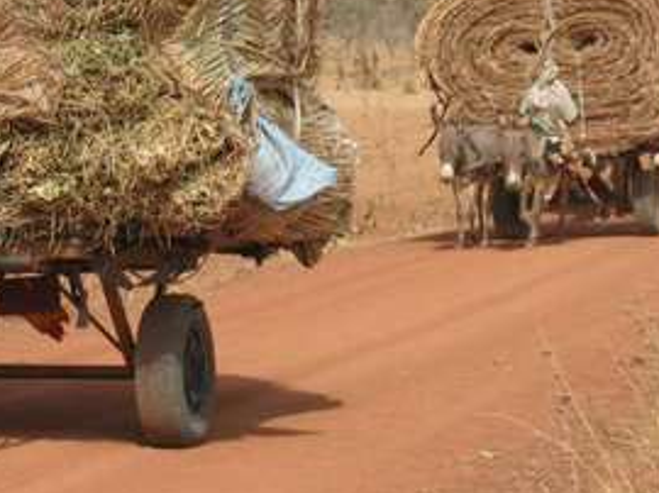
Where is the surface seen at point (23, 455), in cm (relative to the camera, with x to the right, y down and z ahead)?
(-152, 104, 1067)

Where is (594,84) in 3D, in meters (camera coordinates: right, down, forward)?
(2.76, -1.69, 22.47)

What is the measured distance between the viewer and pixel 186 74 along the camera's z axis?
10.3 m

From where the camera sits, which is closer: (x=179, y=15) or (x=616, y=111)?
(x=179, y=15)

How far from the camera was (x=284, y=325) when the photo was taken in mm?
15786

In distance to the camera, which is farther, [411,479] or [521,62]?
[521,62]

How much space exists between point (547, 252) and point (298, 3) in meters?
10.0

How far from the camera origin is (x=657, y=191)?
2270 cm

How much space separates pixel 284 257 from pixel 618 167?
554 cm

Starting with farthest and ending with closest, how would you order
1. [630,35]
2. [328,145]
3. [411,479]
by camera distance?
[630,35], [328,145], [411,479]

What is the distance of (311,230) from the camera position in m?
11.5

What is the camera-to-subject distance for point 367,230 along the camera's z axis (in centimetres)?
2404

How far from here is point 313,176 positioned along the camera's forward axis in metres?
11.0

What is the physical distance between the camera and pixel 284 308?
16.8 metres

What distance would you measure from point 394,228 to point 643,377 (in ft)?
40.5

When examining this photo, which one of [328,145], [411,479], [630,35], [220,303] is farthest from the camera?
[630,35]

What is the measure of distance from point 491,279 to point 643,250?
291 centimetres

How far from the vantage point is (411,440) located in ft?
36.2

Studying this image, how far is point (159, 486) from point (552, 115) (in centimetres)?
1284

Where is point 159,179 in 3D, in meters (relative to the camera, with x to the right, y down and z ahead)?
(-0.79, -0.31, 9.99)

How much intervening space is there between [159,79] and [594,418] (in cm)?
305

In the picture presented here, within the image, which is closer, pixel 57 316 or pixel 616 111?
pixel 57 316

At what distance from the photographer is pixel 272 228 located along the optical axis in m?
11.1
